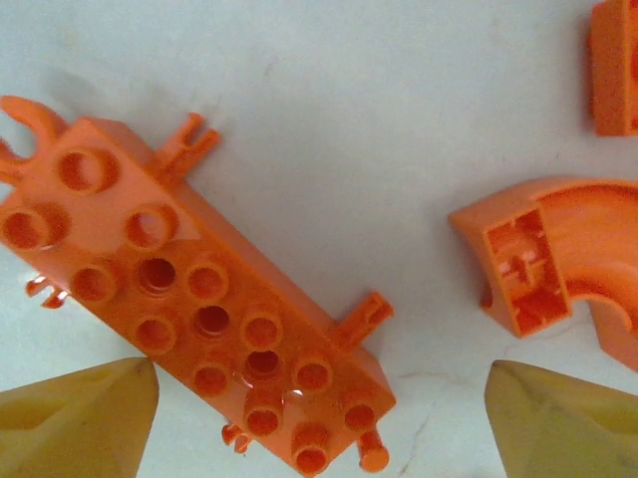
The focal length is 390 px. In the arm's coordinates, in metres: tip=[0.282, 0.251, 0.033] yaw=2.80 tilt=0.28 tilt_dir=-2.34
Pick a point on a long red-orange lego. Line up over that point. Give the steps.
Long red-orange lego: pixel (200, 320)
Going straight down, the gripper lands at: (322, 378)
Error right in the image ≈ -0.029 m
Error up in the image ≈ 0.015 m
Image right, in the arm's axes = (cos(yaw), sin(yaw)) = (cos(2.80), sin(2.80)) = (-0.942, 0.335)
Image up, in the arm's axes = (-sin(yaw), cos(yaw)) = (-0.335, -0.942)
Move = error right * image right + error up * image up = -0.029 * (-0.942, 0.335) + 0.015 * (-0.335, -0.942) = (0.022, -0.024) m
Target = tip + move = (0.282, 0.251) + (0.022, -0.024) = (0.304, 0.227) m
Length of the move = sqrt(0.022^2 + (-0.024)^2) = 0.033 m
Already lined up (within 0.02 m)? 0.033 >= 0.02, so no
